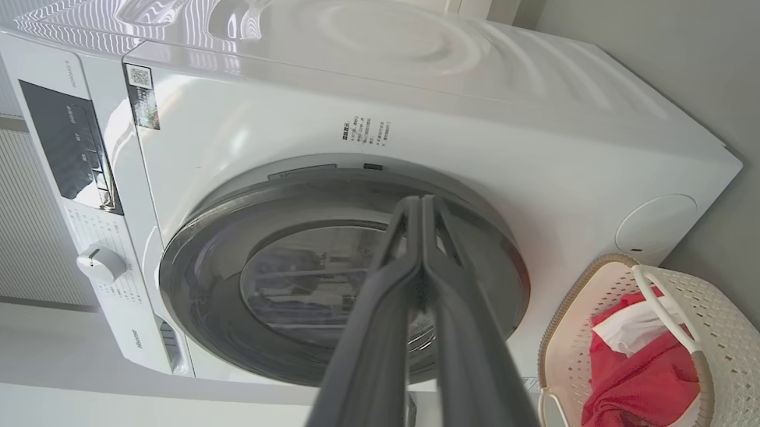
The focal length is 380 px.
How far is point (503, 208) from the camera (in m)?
0.478
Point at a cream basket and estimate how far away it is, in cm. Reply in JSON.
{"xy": [740, 371], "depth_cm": 36.4}
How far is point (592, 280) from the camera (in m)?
0.547
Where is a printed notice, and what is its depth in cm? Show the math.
Location: (366, 129)
Edges: (343, 127), (389, 134)
Size in pixels = sqrt((389 - 343)^2 + (134 - 127)^2) = 47 px
Real size ≈ 4.9 cm
Distance = focal length * real size / size in pixels = 380 * 4.9 / 47 = 39.6 cm
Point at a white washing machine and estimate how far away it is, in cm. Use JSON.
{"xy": [256, 102], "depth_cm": 38.1}
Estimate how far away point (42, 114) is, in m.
0.393
